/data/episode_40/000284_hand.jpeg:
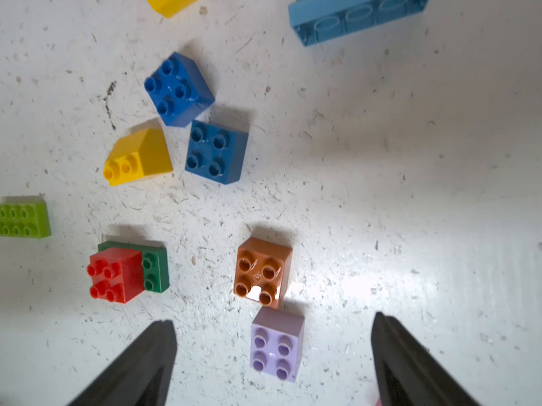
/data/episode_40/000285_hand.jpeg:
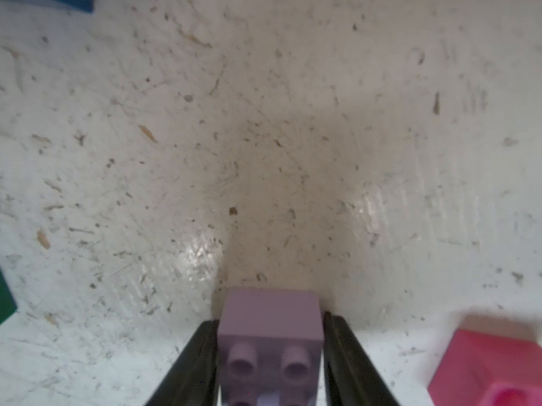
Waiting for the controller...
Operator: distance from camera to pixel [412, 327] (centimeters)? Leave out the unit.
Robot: 10.8
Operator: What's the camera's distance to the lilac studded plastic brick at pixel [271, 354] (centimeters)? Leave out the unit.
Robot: 8.3
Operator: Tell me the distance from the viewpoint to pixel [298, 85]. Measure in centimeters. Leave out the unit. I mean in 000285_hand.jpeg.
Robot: 7.8
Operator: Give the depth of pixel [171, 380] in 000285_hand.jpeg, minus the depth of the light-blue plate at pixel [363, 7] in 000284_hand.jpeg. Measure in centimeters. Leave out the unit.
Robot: -4.9
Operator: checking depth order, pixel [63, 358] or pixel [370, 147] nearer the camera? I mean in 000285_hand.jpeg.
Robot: pixel [370, 147]
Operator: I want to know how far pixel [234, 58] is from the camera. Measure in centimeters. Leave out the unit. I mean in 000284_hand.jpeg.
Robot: 17.2
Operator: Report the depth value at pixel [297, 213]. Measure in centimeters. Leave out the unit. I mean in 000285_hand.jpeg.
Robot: 9.1
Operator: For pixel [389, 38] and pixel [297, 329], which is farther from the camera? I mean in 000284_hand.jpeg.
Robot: pixel [297, 329]
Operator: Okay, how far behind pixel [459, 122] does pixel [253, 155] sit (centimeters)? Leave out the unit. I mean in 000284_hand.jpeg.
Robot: 3.8
